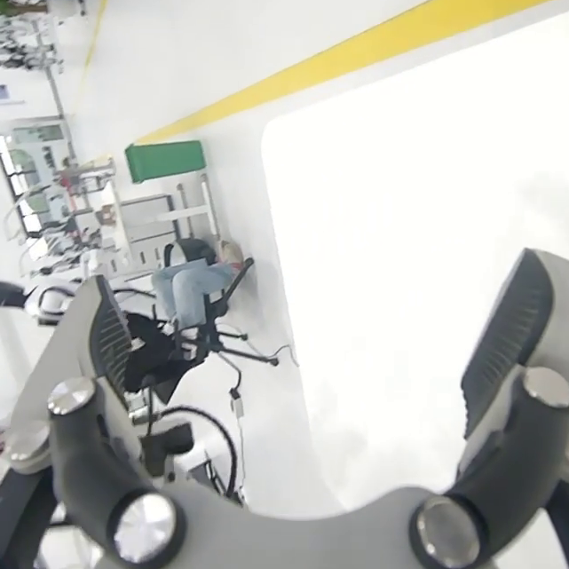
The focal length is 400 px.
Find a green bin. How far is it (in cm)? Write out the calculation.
Pixel: (157, 161)
Opposite edges: (127, 165), (202, 150)
Span in the image = sqrt((202 - 127)^2 + (165 - 150)^2) = 76 px
Real span: about 48.5 cm
Distance = focal length * real span / span in the image = 400 * 48.5 / 76 = 255.3 cm
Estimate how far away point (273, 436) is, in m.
2.94
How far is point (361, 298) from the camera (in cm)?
43.3
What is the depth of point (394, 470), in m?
0.46
